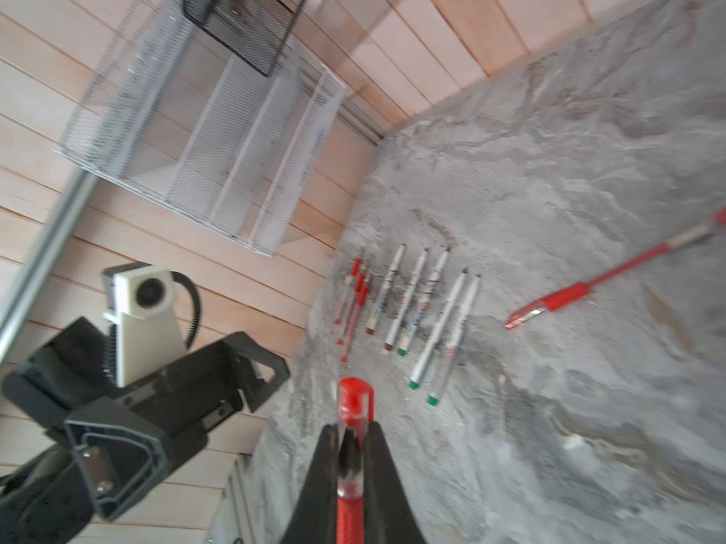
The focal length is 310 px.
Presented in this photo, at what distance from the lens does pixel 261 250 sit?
1.645 feet

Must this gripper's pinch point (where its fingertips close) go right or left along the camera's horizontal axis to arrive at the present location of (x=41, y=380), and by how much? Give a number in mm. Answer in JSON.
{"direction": "left", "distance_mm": 253}

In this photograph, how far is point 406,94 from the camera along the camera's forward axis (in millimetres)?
583

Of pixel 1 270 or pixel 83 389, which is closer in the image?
pixel 83 389

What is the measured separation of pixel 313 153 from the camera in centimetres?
55.0

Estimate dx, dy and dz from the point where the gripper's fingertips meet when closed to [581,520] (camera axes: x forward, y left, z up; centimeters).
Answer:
(10.2, -14.1, -9.4)

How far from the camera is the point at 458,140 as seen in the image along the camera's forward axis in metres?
0.447

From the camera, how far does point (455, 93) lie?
533 mm

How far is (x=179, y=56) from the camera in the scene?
18.08 inches

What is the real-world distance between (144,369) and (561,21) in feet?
1.849

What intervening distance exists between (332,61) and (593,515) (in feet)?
2.238

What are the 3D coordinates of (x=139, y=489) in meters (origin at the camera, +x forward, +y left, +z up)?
(0.162, 0.122, -0.111)

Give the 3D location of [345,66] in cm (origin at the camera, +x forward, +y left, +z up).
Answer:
(58.4, 3.7, 37.5)

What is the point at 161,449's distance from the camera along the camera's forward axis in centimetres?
15.2

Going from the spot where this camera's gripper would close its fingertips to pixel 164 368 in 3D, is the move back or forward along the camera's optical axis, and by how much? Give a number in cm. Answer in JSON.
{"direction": "forward", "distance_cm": 12.8}

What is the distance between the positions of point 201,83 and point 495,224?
559 millimetres

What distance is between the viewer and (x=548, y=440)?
0.740ft

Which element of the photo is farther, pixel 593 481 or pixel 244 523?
pixel 244 523

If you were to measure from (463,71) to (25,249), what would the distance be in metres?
0.738

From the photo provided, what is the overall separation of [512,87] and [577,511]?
1.372 ft

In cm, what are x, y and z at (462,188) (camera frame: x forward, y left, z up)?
(40.0, -12.7, 10.2)

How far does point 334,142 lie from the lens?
0.686 metres

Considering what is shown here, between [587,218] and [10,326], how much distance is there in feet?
2.414

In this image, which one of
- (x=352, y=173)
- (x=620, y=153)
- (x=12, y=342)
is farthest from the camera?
(x=352, y=173)

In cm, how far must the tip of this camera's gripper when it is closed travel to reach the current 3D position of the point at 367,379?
32.0

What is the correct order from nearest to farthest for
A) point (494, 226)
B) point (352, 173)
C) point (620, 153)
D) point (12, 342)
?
point (620, 153)
point (494, 226)
point (12, 342)
point (352, 173)
